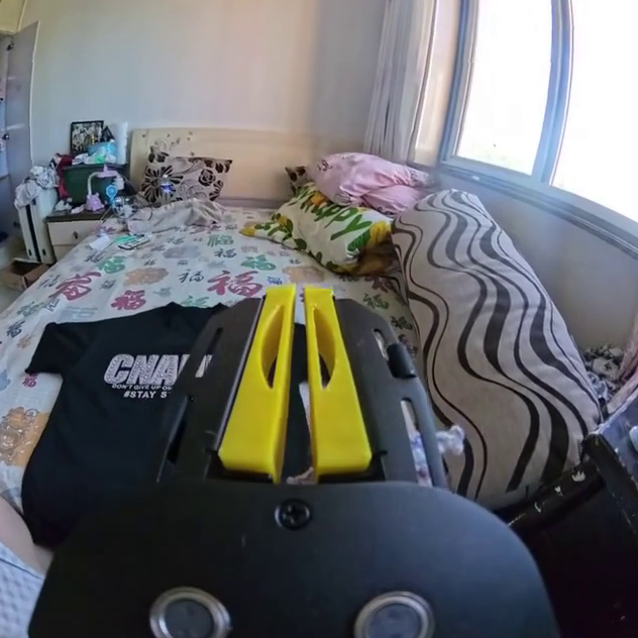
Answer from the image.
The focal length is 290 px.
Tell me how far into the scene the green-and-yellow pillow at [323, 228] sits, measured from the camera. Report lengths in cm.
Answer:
About 152.6 cm
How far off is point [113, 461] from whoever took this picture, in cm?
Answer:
About 48.6 cm
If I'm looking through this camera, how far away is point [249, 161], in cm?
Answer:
About 231.0 cm
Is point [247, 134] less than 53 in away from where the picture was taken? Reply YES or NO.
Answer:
NO
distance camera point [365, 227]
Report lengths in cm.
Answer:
About 135.4 cm
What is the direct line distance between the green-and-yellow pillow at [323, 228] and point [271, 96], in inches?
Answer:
About 65.4 in
